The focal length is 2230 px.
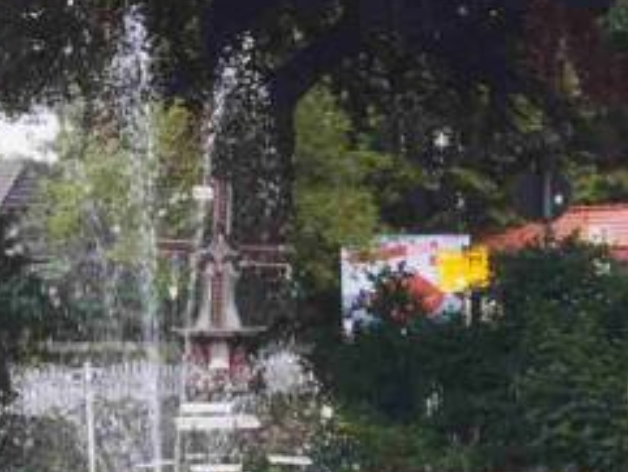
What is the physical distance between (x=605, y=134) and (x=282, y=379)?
66.1ft

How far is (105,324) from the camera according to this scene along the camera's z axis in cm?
1950

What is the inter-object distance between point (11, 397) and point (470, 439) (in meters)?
3.76

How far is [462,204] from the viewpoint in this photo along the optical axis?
34.7m

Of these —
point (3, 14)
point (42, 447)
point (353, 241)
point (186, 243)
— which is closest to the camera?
point (42, 447)

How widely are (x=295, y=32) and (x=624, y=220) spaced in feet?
46.6

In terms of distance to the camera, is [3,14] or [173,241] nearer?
[3,14]

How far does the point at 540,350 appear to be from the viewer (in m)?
17.8

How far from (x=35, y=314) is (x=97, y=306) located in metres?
1.63

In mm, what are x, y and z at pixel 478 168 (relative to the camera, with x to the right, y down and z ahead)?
(2405, -993, 33000)

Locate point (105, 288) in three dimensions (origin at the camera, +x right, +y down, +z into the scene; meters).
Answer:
(-2.12, 0.53, 22.56)

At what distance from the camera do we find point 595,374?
688 inches

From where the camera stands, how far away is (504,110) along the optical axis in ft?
73.9

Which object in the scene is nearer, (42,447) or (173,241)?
(42,447)

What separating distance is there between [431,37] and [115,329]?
4194mm

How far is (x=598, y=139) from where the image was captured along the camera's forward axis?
38273 mm

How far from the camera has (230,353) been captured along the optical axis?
21910 millimetres

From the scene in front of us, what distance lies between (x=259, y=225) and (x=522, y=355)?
34.4 feet

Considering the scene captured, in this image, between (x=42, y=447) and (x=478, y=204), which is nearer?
(x=42, y=447)

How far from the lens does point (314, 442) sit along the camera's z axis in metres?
18.2

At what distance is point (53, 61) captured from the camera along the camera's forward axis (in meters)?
21.6

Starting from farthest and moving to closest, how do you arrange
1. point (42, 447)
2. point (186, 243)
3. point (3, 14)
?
point (186, 243) > point (3, 14) > point (42, 447)

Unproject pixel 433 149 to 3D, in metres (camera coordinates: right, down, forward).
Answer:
(1.81, -1.30, 33.94)
